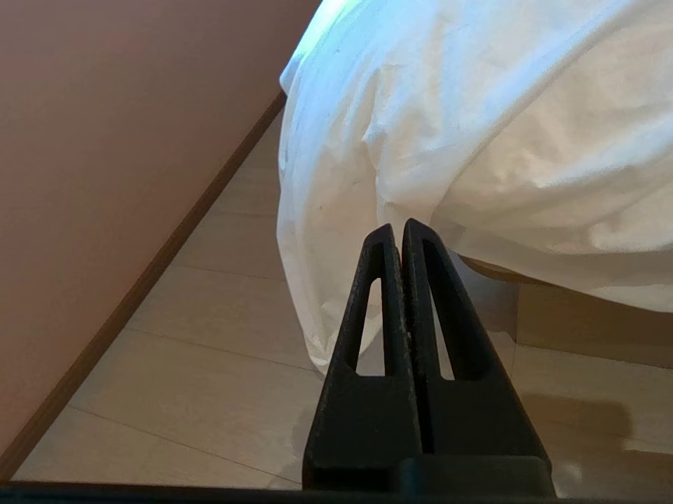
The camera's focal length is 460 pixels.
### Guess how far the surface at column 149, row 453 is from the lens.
The depth is 34.6 in.

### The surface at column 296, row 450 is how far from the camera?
It's about 30.6 in away.

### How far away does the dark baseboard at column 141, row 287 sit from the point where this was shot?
Its depth is about 44.1 in.

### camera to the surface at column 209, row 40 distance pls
Roughly 49.9 in.

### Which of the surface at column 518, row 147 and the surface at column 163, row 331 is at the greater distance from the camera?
The surface at column 163, row 331, I'd say.

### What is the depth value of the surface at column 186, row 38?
About 47.0 in from the camera.

